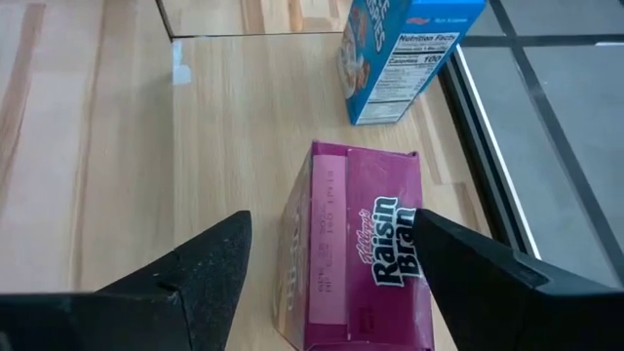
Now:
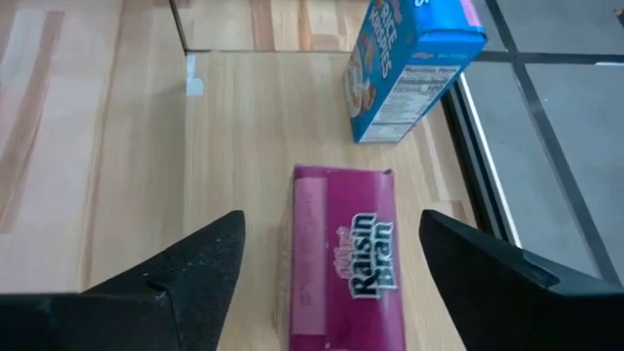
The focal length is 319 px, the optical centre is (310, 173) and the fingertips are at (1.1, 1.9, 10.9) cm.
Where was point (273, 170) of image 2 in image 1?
[267, 158]
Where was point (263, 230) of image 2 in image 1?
[260, 221]
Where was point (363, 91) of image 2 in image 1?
[357, 68]
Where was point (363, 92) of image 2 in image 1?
[357, 69]
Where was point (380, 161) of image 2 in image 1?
[379, 143]
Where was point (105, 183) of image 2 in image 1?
[93, 179]
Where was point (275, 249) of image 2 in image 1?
[274, 240]
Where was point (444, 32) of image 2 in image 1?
out of view
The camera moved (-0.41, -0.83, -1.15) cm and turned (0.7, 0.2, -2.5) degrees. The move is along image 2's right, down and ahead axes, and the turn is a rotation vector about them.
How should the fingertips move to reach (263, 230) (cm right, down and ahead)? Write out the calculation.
Same point in image 1: (260, 221)
Lens distortion: small
Without the rotation = (260, 221) rotated by (-0.7, -0.2, 2.5) degrees = (257, 223)
Shift in y = 223 − 230 = -7 px, too small to triangulate
Depth by eye ≈ 23.6 cm
Right of the camera = (x − centre x) × depth / focal length = (263 − 310) × 23.6 / 319 = -3.5 cm
Down from the camera = (y − centre y) × depth / focal length = (230 − 173) × 23.6 / 319 = 4.2 cm
Offset = (right, down, depth) − fingertips = (-3.5, 4.2, 23.6) − (1.1, 1.9, 10.9) = (-4.6, 2.3, 12.7) cm
Would the fingertips close on that exact spot? no
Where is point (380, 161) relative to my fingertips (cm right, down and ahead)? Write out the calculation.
Same point in image 1: (379, 143)
Lens distortion: small
Without the rotation = (379, 143) rotated by (-0.7, -0.2, 2.5) degrees = (379, 150)
Shift in y = 150 − 161 = -11 px
Pixels from centre = 150 − 173 = -23 px
Depth = (focal length × move down − pixels from centre × move ahead) / shift = (319 × (-0.83) − (-23) × (-1.15)) / (-11) = (-264.77 − 26.45) / (-11) = -291.22 / (-11) = 26.5 cm
Right of the camera = (x − centre x) × depth / focal length = (380 − 310) × 26.5 / 319 = 5.8 cm
Down from the camera = (y − centre y) × depth / focal length = (161 − 173) × 26.5 / 319 = -1.0 cm
Offset = (right, down, depth) − fingertips = (5.8, -1.0, 26.5) − (1.1, 1.9, 10.9) = (4.7, -2.9, 15.6) cm
Would the fingertips close on that exact spot? no
